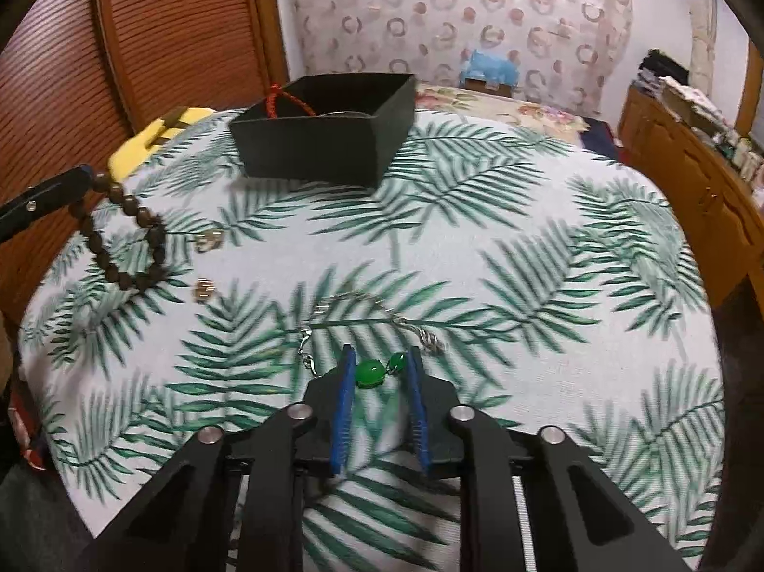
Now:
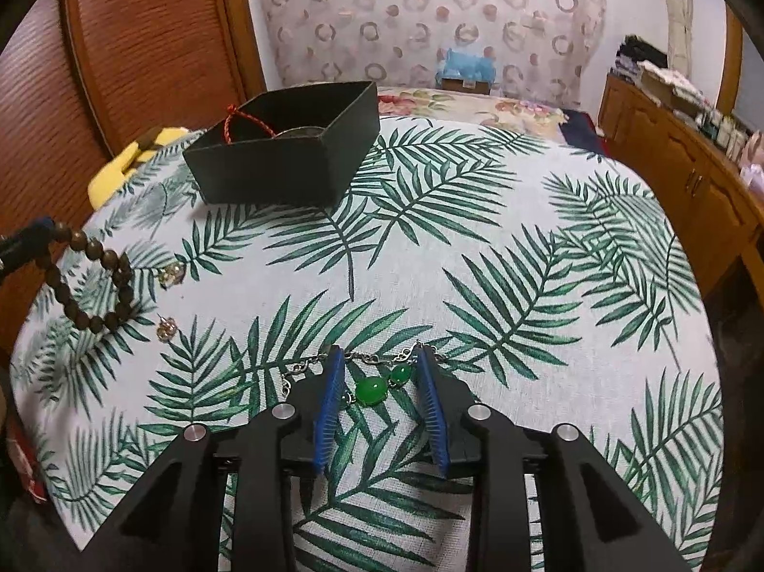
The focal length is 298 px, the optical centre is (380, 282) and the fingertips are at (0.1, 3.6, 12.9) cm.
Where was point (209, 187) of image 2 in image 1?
[251, 159]
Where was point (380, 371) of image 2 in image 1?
[424, 335]
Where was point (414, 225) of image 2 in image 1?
[452, 210]
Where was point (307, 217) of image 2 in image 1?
[349, 194]
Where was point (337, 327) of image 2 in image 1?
[383, 294]
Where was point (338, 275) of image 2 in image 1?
[383, 248]
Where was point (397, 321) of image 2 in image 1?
[439, 291]
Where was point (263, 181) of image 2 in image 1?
[307, 157]
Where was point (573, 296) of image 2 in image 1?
[594, 284]
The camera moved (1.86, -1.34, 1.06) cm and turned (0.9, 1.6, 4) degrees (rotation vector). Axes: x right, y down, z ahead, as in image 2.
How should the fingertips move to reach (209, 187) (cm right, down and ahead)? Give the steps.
In image 1: (251, 159)
Lens distortion: too large to triangulate
Estimated depth ≈ 20.5 cm
Right of the camera ≈ -14.0 cm
Down from the camera ≈ -7.8 cm
From the fingertips = (right, down, depth) − fingertips = (-14.0, -7.8, 20.5) − (0.1, 3.6, 12.9) = (-14.1, -11.4, 7.6) cm
Between the fingers? no
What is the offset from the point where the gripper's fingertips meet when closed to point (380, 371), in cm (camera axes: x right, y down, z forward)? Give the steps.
In image 1: (424, 335)
Lens distortion: small
With the camera's turn undone = (424, 335) rotated by (-0.9, -1.6, -4) degrees = (419, 337)
Disparity in x = 419 − 380 = 39 px
Pixels from centre = 419 − 380 = 39 px
Depth = (focal length × move right − pixels from centre × move ahead) / disparity = (298 × 1.86 − 39 × 1.06) / 39 = (554.28 − 41.34) / 39 = 512.94 / 39 = 13.2 cm
Right of the camera ≈ 0.0 cm
Down from the camera ≈ 4.1 cm
From the fingertips = (right, down, depth) − fingertips = (0.0, 4.1, 13.2) − (0.1, 3.6, 12.9) = (-0.1, 0.5, 0.3) cm
Between the fingers? yes
